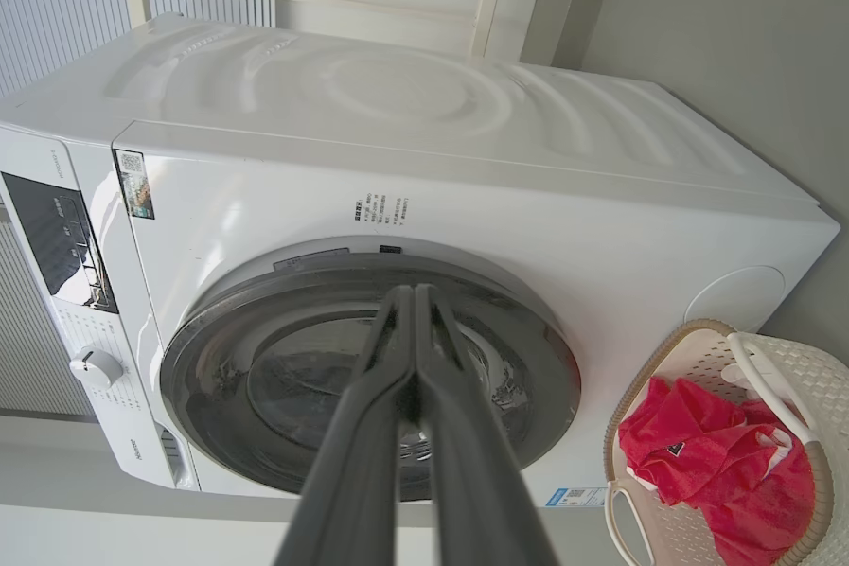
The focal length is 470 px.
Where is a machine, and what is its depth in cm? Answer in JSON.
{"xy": [410, 169], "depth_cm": 41.2}
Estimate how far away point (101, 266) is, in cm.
45.1
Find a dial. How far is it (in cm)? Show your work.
Location: (96, 368)
Endpoints: (79, 351), (112, 384)
Span in pixels = sqrt((112 - 79)^2 + (384 - 351)^2) = 47 px
Real span ≈ 5.2 cm
Depth = focal length * real span / span in pixels = 470 * 5.2 / 47 = 52.0 cm
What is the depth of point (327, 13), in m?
0.992
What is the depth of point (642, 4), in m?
0.831
